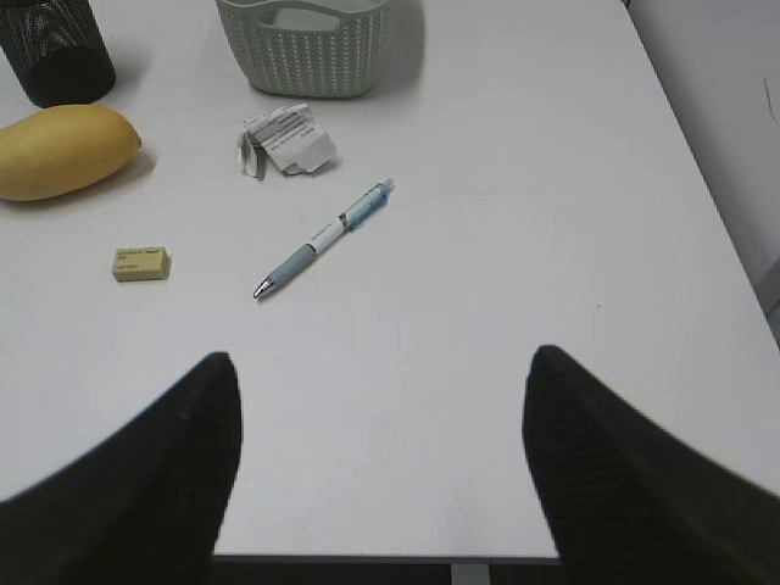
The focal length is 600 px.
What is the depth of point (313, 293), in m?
0.405
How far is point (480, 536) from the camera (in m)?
0.313
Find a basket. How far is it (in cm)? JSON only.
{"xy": [296, 48], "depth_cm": 48.2}
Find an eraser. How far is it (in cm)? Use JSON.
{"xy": [134, 265], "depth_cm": 40.3}
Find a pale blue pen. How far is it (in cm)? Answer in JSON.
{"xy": [374, 200], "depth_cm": 45.0}
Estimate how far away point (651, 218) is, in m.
0.456
